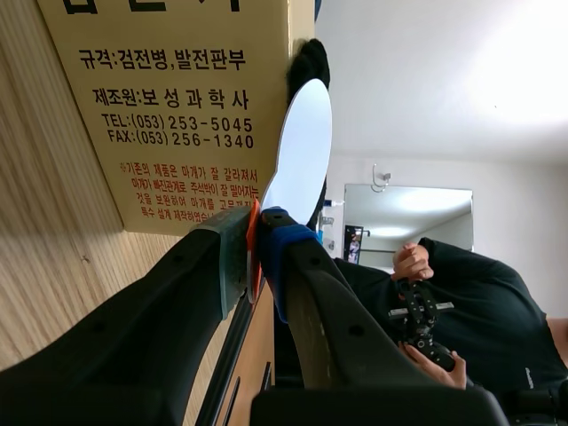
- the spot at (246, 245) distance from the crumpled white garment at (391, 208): not visible
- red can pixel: not in frame
